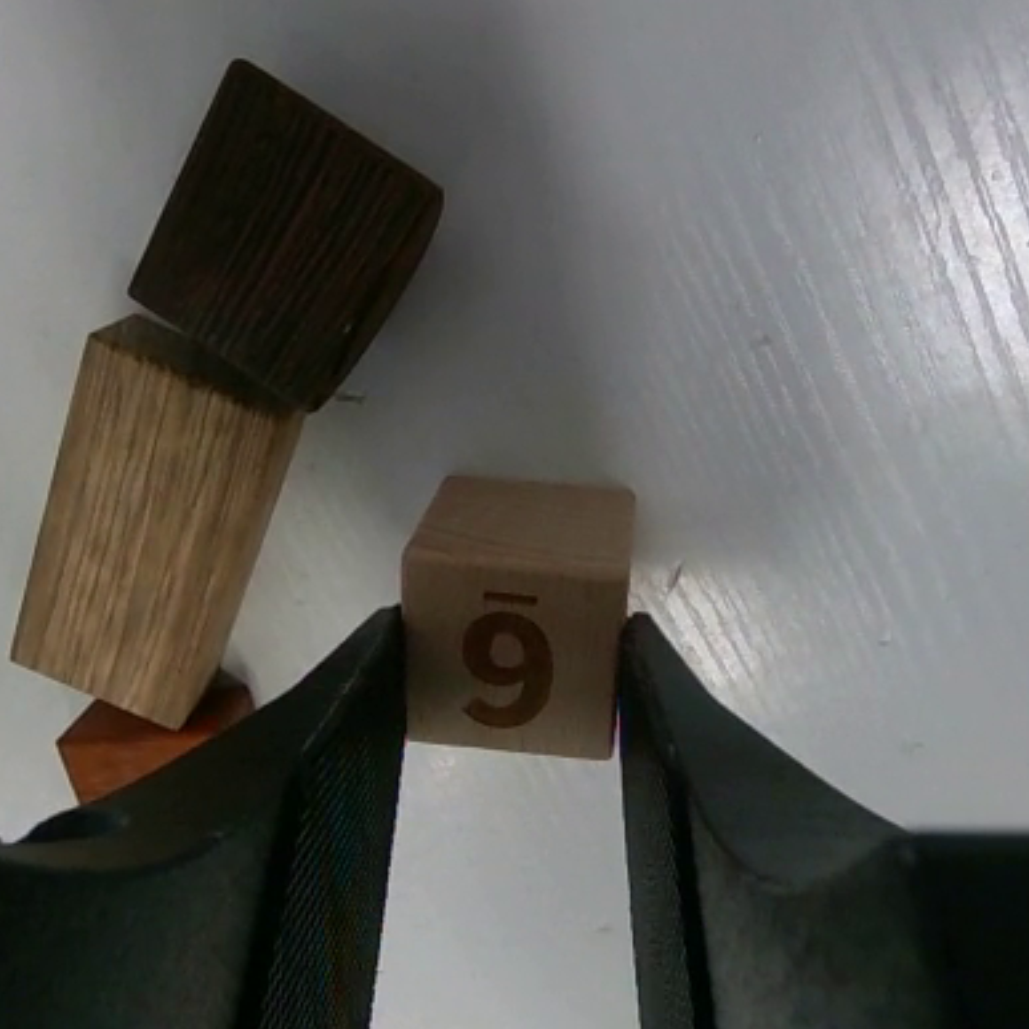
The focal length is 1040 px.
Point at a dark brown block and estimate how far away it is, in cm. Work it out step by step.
Location: (296, 224)
Opposite edges: (209, 347), (348, 129)
Size in the image = √((348 - 209)² + (347 - 129)²) = 259 px
Actual size ≈ 3.4 cm
Depth = focal length × actual size / size in the image = 1040 × 3.4 / 259 = 13.7 cm
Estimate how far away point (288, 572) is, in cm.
17.1
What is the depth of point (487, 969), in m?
0.202
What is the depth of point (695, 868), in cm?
6.4
